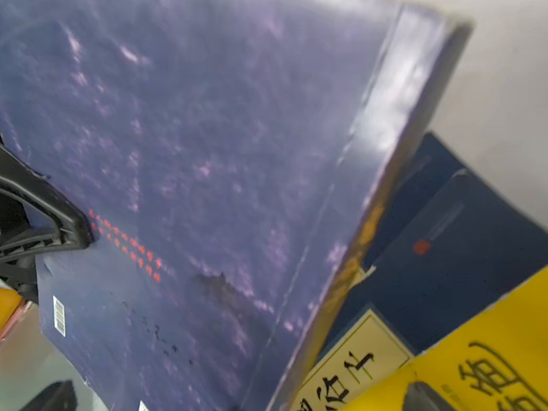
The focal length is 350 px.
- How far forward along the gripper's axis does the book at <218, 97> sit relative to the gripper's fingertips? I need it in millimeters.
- ~13 mm
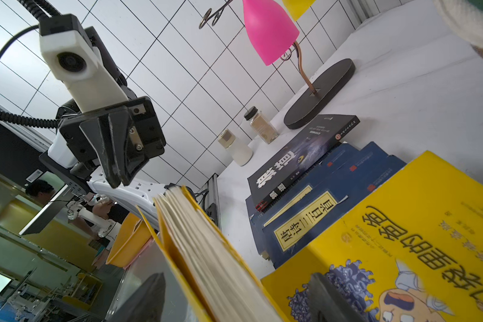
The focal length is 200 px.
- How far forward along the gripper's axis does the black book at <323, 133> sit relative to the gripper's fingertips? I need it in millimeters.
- ~283 mm
